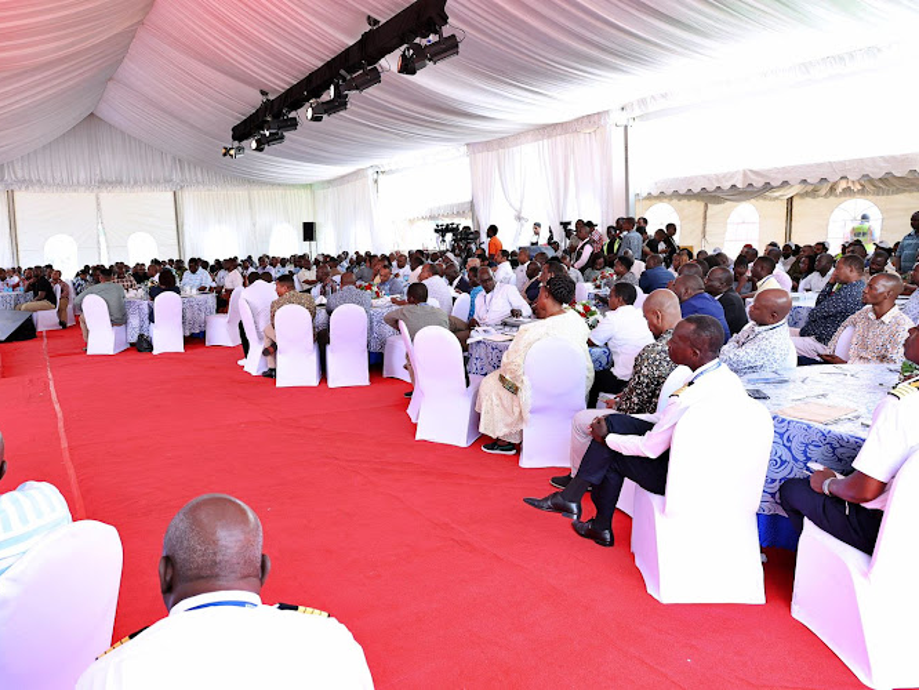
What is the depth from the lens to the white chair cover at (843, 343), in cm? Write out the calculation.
Edges: (848, 325), (841, 361)
True size parallel to the image plane ≈ 24.7 cm
Size in pixels = √((848 - 841)² + (361 - 325)²) = 37 px
Focal length ≈ 730 px
Depth = focal length · true size / size in pixels = 730 · 24.7 / 37 = 487.3 cm
